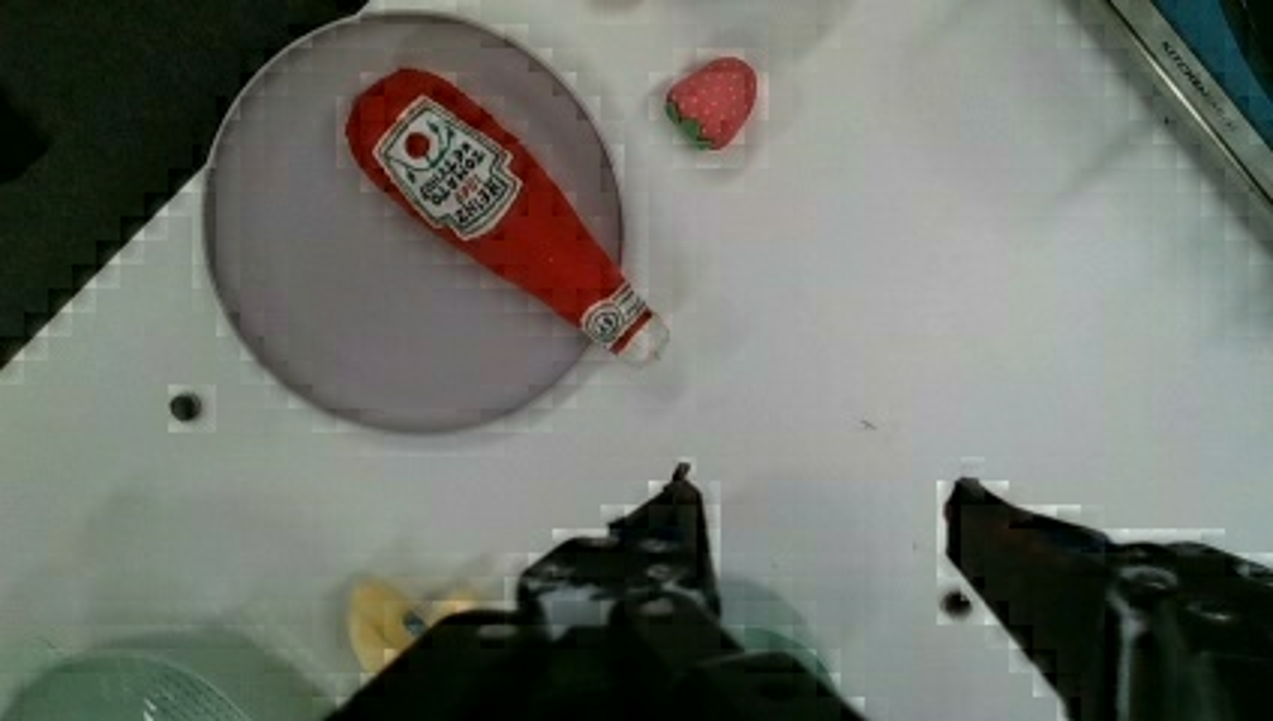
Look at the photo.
The real-world width of the ketchup at 439,154 is close to 5.8 centimetres.
The span of the ketchup at 439,154 along its longest direction is 21.1 centimetres.
